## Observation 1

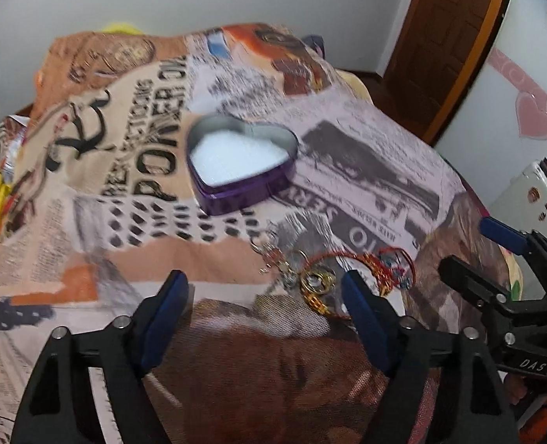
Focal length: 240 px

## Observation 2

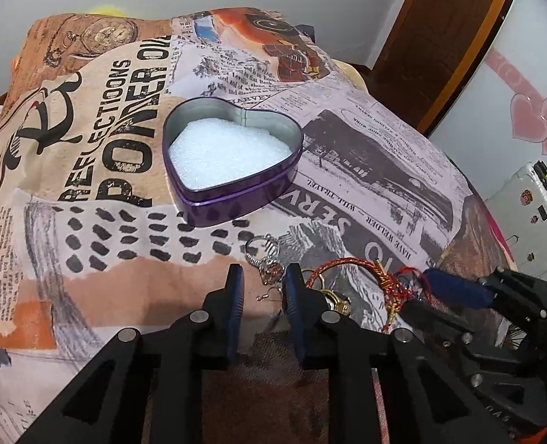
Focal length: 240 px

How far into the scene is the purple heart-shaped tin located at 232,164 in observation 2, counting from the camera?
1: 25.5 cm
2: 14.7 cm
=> 2
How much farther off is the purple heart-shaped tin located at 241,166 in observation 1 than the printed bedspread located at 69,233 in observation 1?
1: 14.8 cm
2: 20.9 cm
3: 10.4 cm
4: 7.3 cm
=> 4
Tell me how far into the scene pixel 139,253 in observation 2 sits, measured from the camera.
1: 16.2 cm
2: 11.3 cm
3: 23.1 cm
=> 2
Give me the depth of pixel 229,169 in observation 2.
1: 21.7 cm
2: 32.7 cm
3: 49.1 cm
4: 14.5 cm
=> 4
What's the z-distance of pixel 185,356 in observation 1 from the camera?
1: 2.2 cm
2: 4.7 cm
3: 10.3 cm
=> 3
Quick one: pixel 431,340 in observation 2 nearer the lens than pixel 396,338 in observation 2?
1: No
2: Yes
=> 1
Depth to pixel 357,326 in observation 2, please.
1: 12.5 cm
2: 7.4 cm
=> 2
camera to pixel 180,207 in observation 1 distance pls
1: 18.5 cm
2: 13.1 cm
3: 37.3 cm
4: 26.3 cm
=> 1
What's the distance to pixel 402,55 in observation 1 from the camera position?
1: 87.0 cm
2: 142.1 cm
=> 2
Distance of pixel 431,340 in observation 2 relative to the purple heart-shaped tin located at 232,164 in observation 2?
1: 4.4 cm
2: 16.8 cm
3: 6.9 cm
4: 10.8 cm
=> 2
